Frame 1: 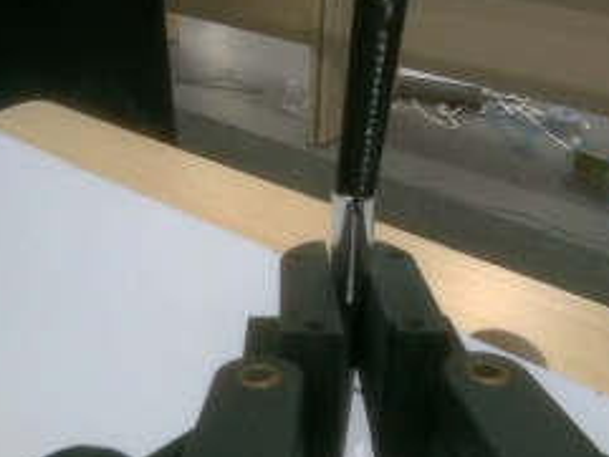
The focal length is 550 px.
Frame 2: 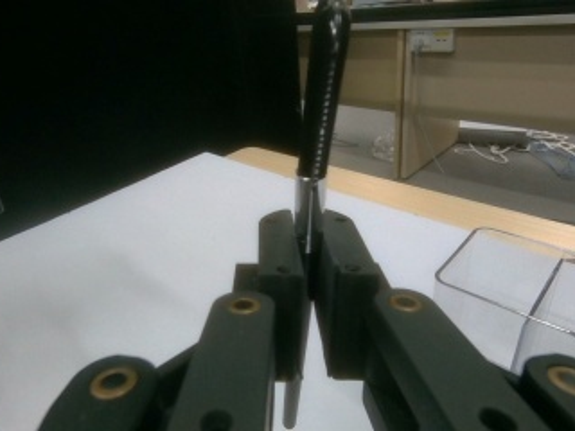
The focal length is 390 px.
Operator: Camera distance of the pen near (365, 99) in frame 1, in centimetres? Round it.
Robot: roughly 8 cm
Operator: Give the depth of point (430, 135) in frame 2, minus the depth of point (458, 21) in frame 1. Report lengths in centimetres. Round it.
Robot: 45 cm
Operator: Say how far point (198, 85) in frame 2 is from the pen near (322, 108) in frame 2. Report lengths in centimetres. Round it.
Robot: roughly 125 cm
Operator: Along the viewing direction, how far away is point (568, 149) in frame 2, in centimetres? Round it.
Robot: roughly 197 cm
